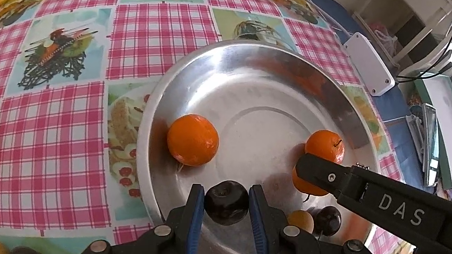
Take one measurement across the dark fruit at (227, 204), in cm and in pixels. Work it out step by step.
True size ~ 2.6 cm
Edge pixels: (217, 184), (236, 222)
Size in the image = sqrt((236 - 217)**2 + (222 - 184)**2) = 42 px
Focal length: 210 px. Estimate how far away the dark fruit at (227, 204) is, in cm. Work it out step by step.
Distance = focal length * true size / size in the image = 210 * 2.6 / 42 = 13.0 cm
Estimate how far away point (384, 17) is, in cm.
51.0
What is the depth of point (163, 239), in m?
0.070
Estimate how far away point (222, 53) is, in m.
0.185
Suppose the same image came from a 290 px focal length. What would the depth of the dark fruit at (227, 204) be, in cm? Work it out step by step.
Distance = focal length * true size / size in the image = 290 * 2.6 / 42 = 18.0 cm
